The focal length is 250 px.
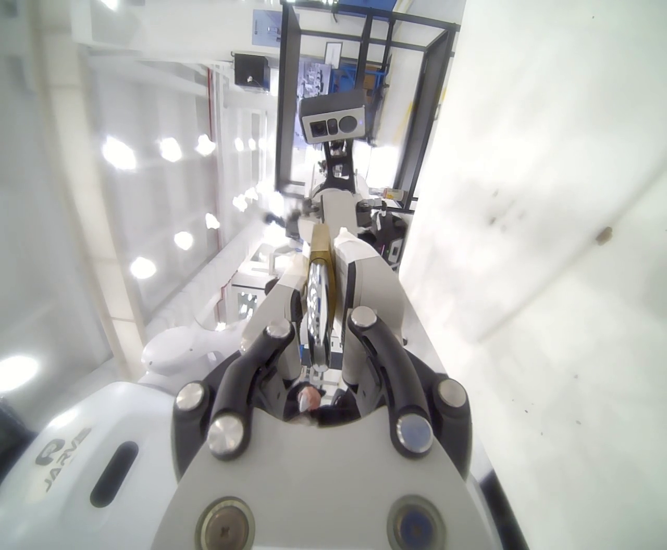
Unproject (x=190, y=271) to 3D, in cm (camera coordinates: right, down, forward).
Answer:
(-276.6, 13.0, 502.3)

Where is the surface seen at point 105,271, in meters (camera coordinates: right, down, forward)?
(-2.786, 0.081, 3.032)

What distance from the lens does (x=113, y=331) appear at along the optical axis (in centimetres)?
328.4

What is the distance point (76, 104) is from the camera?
8.077 ft

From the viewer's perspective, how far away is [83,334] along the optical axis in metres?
3.035

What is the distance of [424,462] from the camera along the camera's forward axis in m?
0.055

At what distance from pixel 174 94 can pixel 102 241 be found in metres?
2.887

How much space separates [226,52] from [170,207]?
2.784m

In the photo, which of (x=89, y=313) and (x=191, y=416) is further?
(x=89, y=313)

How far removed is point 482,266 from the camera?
31.2 centimetres

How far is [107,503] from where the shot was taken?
0.748 feet

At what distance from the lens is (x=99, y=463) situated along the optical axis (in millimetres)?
248

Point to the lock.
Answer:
[317,249]

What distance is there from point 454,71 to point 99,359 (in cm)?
473.0

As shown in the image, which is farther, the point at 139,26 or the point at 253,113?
the point at 253,113

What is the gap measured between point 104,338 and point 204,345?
13.564 ft

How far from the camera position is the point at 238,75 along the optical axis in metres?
4.366
